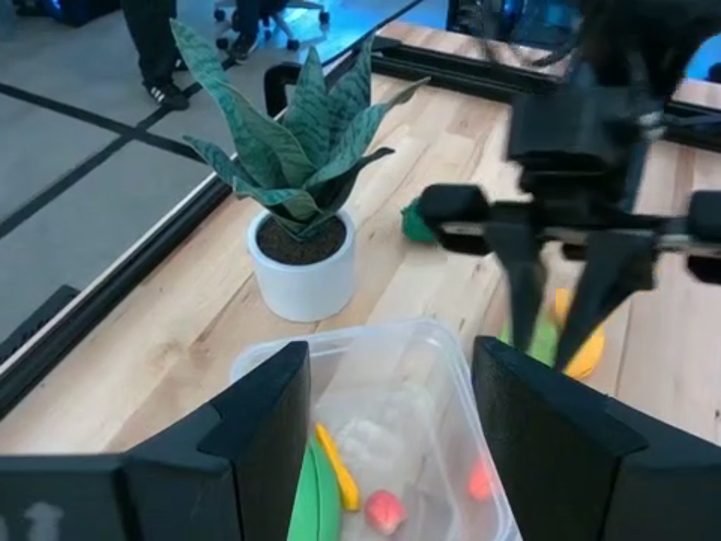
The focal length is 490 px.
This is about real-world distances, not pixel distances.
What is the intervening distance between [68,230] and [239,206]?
152.4 centimetres

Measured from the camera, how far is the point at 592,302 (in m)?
0.25

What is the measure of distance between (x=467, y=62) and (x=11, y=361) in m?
0.71

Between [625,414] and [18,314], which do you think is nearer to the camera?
[625,414]

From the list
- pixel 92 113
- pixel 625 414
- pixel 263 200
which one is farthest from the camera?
pixel 92 113

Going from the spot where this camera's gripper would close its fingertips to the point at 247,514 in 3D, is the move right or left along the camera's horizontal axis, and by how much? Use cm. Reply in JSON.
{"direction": "left", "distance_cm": 2.1}

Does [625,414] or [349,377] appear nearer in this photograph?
[625,414]

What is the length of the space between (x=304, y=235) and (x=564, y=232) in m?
0.22

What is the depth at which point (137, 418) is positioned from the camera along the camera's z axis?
394 mm

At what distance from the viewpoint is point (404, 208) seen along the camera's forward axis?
518 mm

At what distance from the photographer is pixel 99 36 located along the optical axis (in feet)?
9.32

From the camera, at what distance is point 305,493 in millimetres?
313

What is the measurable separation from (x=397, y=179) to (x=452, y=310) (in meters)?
0.20

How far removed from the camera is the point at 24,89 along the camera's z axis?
2.45 metres

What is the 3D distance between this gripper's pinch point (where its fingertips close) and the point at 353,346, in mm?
271

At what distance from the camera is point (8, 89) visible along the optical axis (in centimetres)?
245.5

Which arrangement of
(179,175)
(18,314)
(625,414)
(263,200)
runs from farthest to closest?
1. (179,175)
2. (18,314)
3. (263,200)
4. (625,414)

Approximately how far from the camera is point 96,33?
2.87 metres

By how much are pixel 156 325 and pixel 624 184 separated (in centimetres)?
39.8

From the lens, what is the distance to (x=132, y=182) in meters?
1.95

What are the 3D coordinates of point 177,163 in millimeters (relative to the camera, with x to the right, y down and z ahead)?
(-773, -454, 2031)

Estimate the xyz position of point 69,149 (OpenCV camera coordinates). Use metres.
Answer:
(-1.288, -0.535, 2.101)

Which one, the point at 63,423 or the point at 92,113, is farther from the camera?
the point at 92,113

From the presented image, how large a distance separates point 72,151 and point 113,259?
0.77 metres

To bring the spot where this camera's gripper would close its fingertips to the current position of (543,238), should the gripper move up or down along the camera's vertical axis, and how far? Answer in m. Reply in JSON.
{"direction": "up", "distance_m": 0.039}

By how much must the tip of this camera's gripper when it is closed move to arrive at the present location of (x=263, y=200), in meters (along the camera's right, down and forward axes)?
(-0.064, -0.062, 0.178)

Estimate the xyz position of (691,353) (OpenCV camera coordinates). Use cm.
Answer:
(29.4, 7.4, 43.8)
